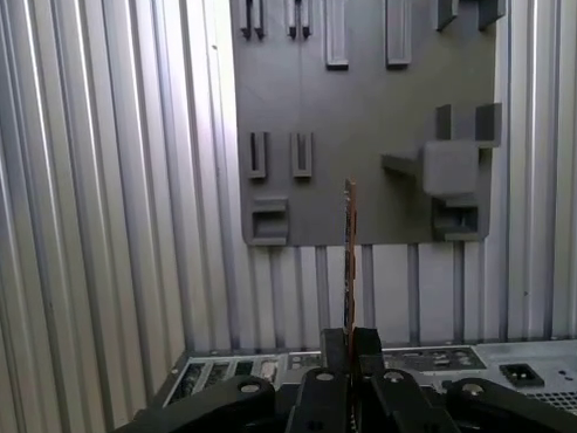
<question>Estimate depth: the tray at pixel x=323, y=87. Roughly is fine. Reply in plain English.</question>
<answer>The range from the camera to the tray at pixel x=323, y=87 is 37 centimetres.</answer>
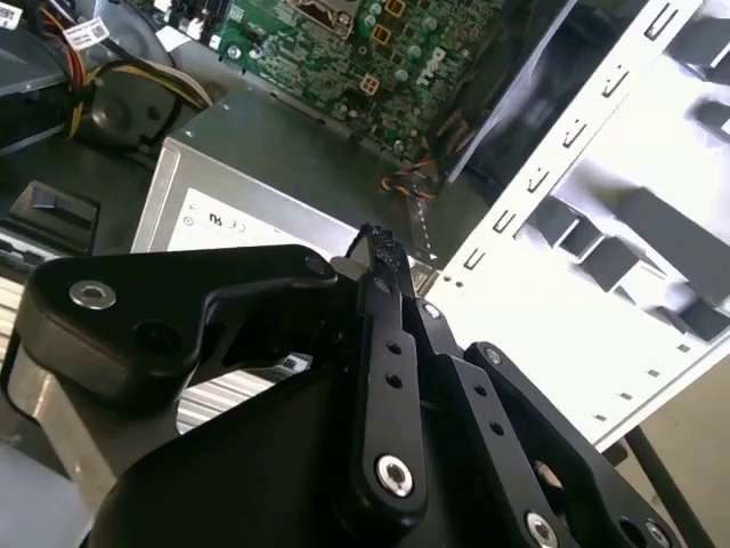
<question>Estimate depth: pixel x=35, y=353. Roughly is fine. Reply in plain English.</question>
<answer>The range from the camera to pixel x=35, y=353 is 7 centimetres.</answer>
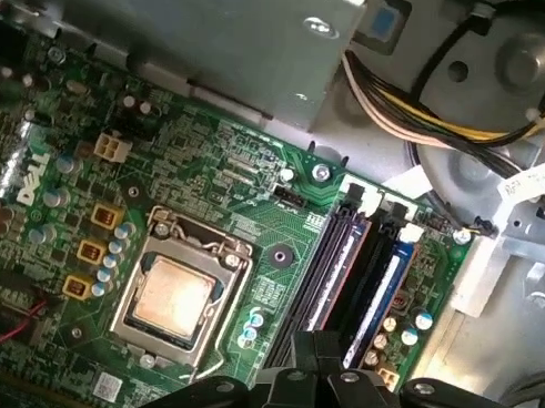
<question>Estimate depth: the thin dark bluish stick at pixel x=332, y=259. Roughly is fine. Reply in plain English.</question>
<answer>The range from the camera to the thin dark bluish stick at pixel x=332, y=259 is 20 centimetres.</answer>
